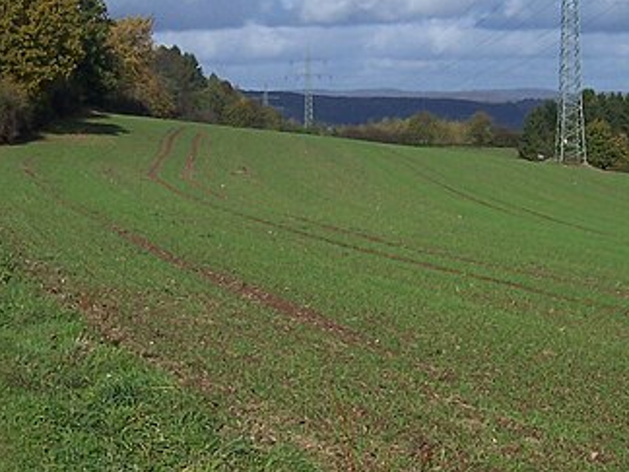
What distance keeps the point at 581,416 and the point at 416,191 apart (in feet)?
146

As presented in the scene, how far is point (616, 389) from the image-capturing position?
42.8 ft

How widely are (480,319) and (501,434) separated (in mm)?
7607

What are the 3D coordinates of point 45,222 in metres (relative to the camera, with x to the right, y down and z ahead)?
(-6.24, -0.31, 28.82)

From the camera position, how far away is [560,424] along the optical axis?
10881 mm

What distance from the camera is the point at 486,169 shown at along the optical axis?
2799 inches

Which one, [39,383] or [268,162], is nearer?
[39,383]

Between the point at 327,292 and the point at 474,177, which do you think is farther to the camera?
the point at 474,177

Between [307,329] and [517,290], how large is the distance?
7863 millimetres

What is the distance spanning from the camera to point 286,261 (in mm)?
24770

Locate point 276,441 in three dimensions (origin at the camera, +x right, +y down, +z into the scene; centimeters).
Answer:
(-28, 153, 929)

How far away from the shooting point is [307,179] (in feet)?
188

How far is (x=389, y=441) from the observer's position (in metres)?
9.84

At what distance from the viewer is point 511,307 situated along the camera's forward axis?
66.0 ft

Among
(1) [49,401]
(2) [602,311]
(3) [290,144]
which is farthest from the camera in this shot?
(3) [290,144]

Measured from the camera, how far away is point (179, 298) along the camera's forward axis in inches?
712

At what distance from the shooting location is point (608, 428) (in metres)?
11.0

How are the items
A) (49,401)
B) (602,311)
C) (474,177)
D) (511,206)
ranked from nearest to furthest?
(49,401)
(602,311)
(511,206)
(474,177)

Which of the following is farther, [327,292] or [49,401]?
[327,292]

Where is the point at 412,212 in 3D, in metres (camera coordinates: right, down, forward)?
(3.37, -0.80, 43.69)

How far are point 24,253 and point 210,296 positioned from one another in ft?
15.6

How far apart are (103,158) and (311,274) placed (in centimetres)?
3847

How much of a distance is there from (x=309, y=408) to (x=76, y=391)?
2007 millimetres
